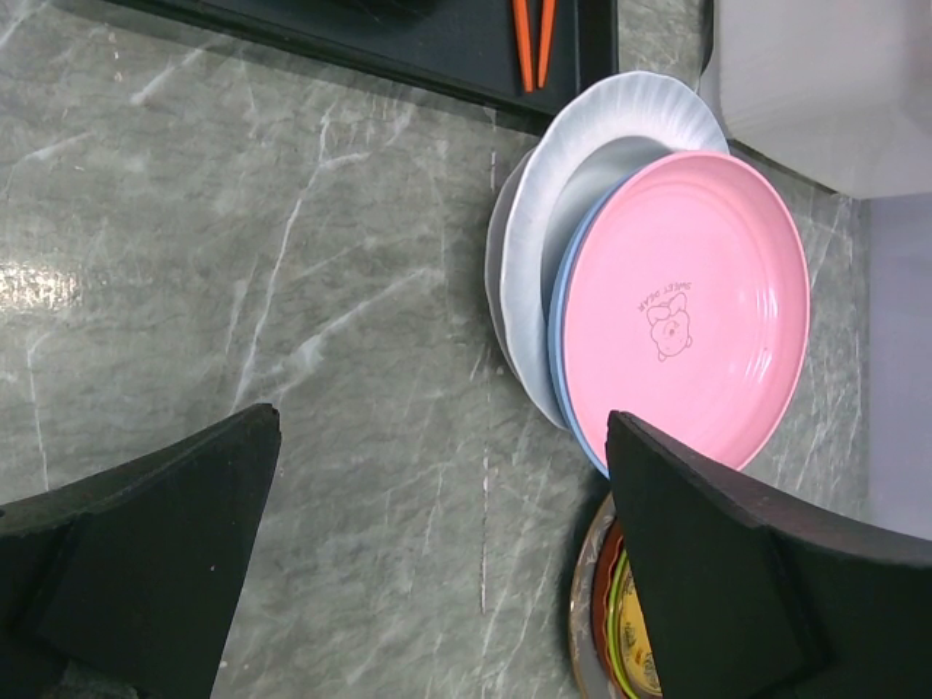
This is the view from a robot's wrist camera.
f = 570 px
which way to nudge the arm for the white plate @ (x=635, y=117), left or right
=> right
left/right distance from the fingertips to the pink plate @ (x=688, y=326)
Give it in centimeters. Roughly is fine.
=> right by 14 cm
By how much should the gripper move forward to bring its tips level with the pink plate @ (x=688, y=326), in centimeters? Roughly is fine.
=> 16 cm
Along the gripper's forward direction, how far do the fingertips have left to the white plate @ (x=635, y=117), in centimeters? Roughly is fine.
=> 21 cm
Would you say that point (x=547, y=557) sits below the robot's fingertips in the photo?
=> yes
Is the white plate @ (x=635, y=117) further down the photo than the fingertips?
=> no
